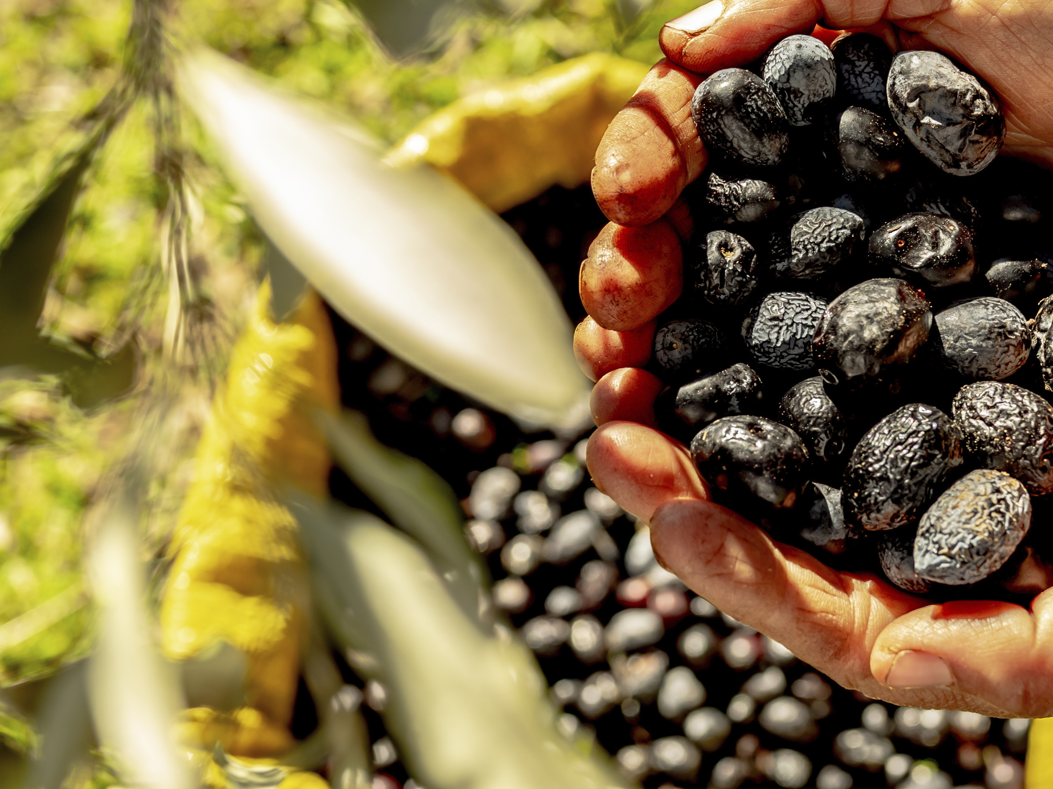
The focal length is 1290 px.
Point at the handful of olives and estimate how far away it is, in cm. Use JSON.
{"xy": [892, 315], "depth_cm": 22.1}
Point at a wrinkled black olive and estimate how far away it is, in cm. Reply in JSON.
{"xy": [899, 466], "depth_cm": 21.5}
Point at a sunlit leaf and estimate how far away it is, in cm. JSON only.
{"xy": [395, 248], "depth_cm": 13.2}
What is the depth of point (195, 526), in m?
0.268
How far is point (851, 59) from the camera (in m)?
0.246
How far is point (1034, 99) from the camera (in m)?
0.246
